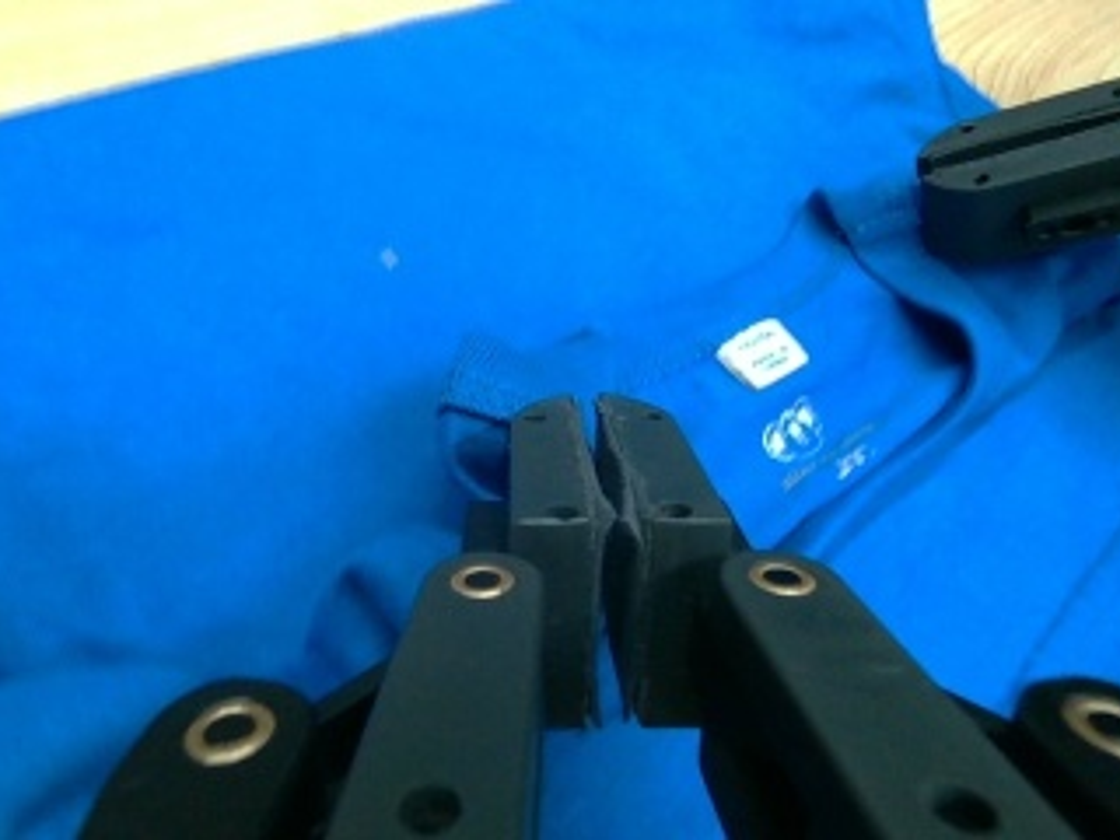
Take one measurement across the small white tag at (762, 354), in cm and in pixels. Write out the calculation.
True span ≈ 1.3 cm
Edge pixels: (745, 329), (778, 379)
Span in pixels = √((778 − 745)² + (379 − 329)²) = 60 px
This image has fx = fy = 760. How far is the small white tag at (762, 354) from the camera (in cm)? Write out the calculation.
Depth = focal length × true span / span in pixels = 760 × 1.3 / 60 = 16.5 cm
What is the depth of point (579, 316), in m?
0.156
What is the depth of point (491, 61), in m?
0.184
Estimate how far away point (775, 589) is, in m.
0.065
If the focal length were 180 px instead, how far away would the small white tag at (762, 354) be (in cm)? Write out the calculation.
Depth = focal length × true span / span in pixels = 180 × 1.3 / 60 = 3.9 cm
